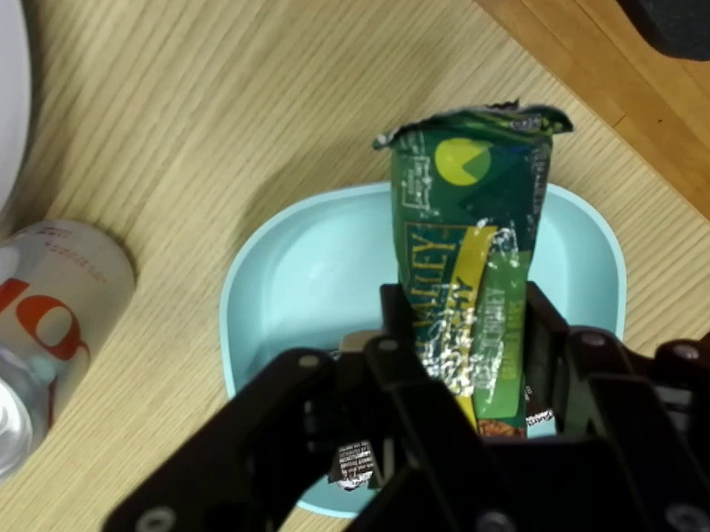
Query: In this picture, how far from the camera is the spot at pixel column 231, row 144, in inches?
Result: about 9.3 in
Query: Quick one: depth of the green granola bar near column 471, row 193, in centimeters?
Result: about 14.1 cm
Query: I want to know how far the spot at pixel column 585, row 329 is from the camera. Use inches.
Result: about 5.1 in
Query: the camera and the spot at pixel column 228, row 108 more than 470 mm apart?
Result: nope
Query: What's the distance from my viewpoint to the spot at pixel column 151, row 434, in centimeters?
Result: about 29.8 cm
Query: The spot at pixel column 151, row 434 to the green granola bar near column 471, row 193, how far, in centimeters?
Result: about 23.8 cm
